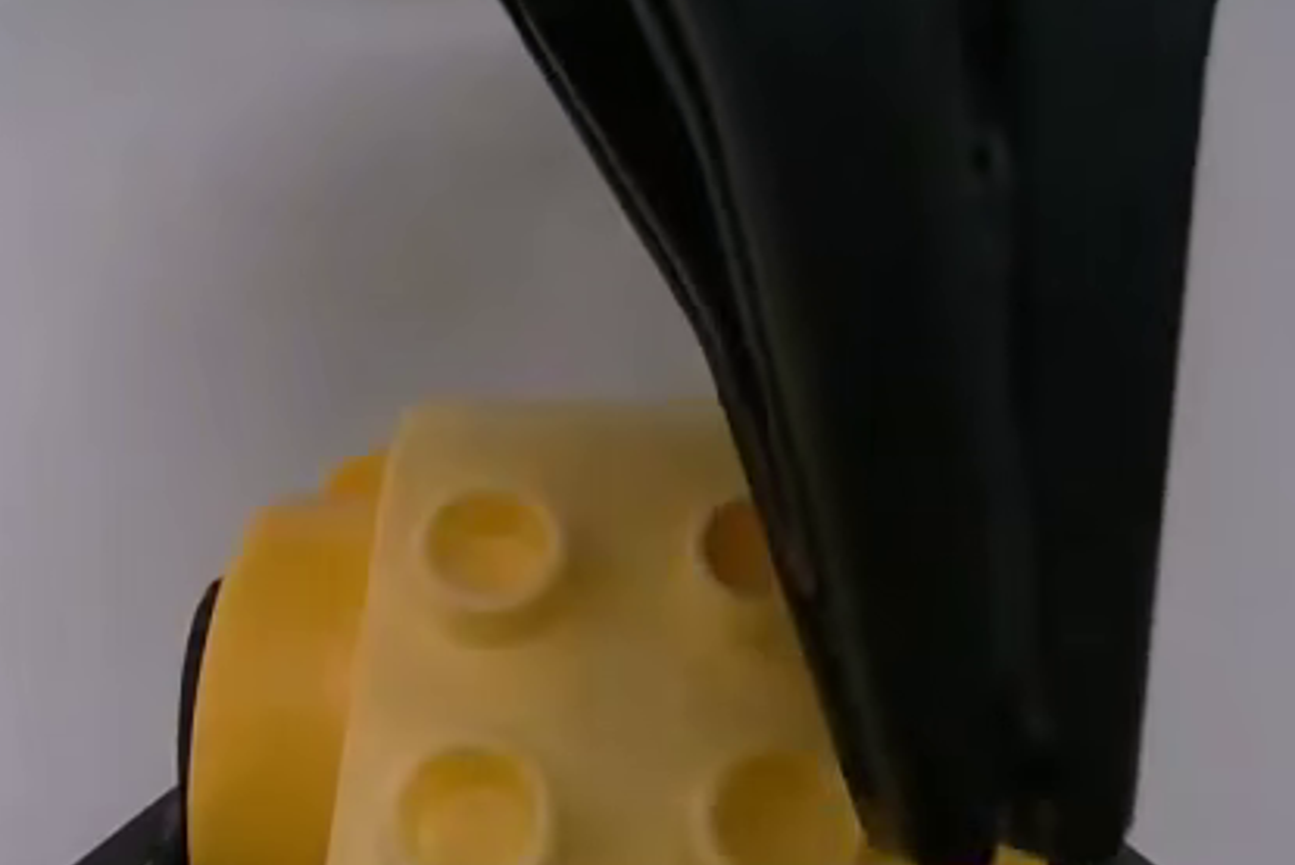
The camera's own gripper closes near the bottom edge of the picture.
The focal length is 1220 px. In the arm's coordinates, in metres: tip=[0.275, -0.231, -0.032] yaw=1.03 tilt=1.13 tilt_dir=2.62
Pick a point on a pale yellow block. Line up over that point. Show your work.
Pale yellow block: at (606, 735)
Spot straight below the gripper: (601, 860)
Offset right in the picture ≈ 0.002 m
Offset up in the picture ≈ -0.003 m
Picture right, in the arm's axes = (cos(yaw), sin(yaw)) = (cos(1.03), sin(1.03)) = (0.515, 0.857)
Picture up, in the arm's axes = (-sin(yaw), cos(yaw)) = (-0.857, 0.515)
Move = offset right * picture right + offset up * picture up = 0.002 * (0.515, 0.857) + (-0.003) * (-0.857, 0.515) = (0.004, 0.000) m
New position = tip + move = (0.275, -0.231) + (0.004, 0.000) = (0.279, -0.231) m
Length of the move = sqrt(0.004^2 + 0.000^2) = 0.004 m
Lined up to begin with (within 0.02 m)? 0.004 < 0.02, so yes
